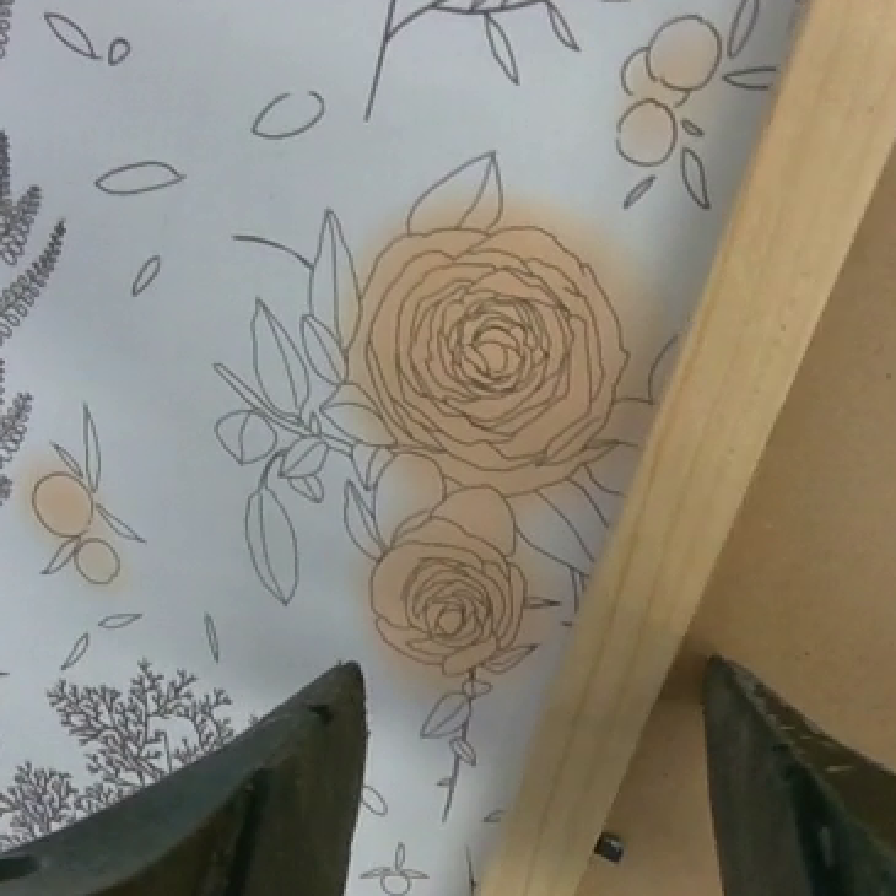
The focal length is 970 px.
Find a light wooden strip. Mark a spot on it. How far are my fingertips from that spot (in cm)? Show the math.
Where the fingertips would meet: pixel (531, 687), depth ≈ 14.9 cm
Light wooden strip: pixel (877, 18), depth ≈ 11.1 cm
Forward = object depth - fingertip depth = 11.1 - 14.9 = -3.8 cm
Right of the fingertips ≈ 4.1 cm
Down from the fingertips ≈ -8.3 cm
Total distance = √(forward² + right² + down²) = √((-3.8)² + 4.1² + (-8.3)²) = 10.0 cm
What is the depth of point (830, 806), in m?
0.088
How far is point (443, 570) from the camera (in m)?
0.158
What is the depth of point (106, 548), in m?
0.163
